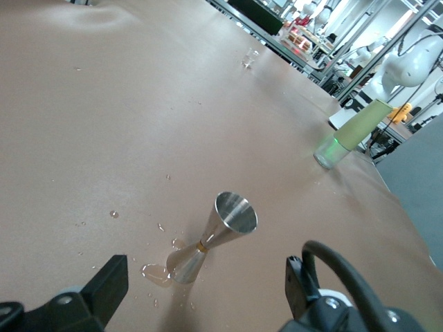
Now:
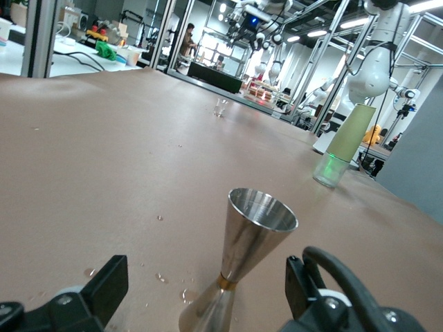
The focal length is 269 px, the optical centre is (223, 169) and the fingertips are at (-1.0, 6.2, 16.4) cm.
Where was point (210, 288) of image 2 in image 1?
[191, 247]
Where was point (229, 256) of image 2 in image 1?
[207, 234]
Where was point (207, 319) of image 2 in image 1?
[185, 264]
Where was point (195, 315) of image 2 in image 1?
[178, 259]
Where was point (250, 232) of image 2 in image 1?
[223, 227]
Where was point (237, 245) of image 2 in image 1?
[214, 230]
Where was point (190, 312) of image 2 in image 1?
[175, 256]
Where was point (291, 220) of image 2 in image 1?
[254, 224]
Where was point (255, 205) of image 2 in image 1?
[235, 203]
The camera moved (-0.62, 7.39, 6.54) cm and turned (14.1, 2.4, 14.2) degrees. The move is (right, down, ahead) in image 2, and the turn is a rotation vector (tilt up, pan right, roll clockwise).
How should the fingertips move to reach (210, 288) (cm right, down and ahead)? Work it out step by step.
In image 1: (191, 247)
Lens distortion: small
With the camera's turn undone = (191, 247) rotated by (-14.1, -2.4, -14.2) degrees = (207, 334)
Disparity in y = 334 − 288 = 46 px
Pixels from centre = 334 − 169 = 165 px
Depth = (focal length × move down − pixels from centre × move ahead) ÷ disparity = (269 × 7.39 − 165 × 6.54) ÷ 46 = (1987.91 − 1079.1) ÷ 46 = 908.81 ÷ 46 = 19.8 cm
Right of the camera = (x − centre x) × depth ÷ focal length = (210 − 223) × 19.8 ÷ 269 = -1.0 cm
Down from the camera = (y − centre y) × depth ÷ focal length = (288 − 169) × 19.8 ÷ 269 = 8.8 cm
Offset = (right, down, depth) − fingertips = (-1.0, 8.8, 19.8) − (-1.0, 6.2, 16.4) = (0.0, 2.6, 3.4) cm
Between the fingers? no
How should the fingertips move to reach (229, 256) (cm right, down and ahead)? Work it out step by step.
In image 1: (207, 234)
Lens distortion: small
With the camera's turn undone = (207, 234) rotated by (-14.1, -2.4, -14.2) degrees = (220, 313)
Disparity in y = 313 − 256 = 57 px
Pixels from centre = 313 − 169 = 144 px
Depth = (focal length × move down − pixels from centre × move ahead) ÷ disparity = (269 × 7.39 − 144 × 6.54) ÷ 57 = (1987.91 − 941.76) ÷ 57 = 1046.15 ÷ 57 = 18.4 cm
Right of the camera = (x − centre x) × depth ÷ focal length = (229 − 223) × 18.4 ÷ 269 = 0.4 cm
Down from the camera = (y − centre y) × depth ÷ focal length = (256 − 169) × 18.4 ÷ 269 = 6.0 cm
Offset = (right, down, depth) − fingertips = (0.4, 6.0, 18.4) − (-1.0, 6.2, 16.4) = (1.4, -0.2, 2.0) cm
Between the fingers? no
